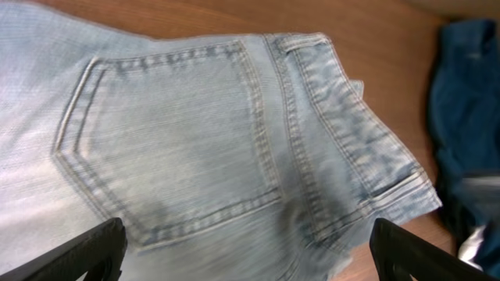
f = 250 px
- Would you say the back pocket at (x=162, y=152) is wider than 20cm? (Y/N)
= N
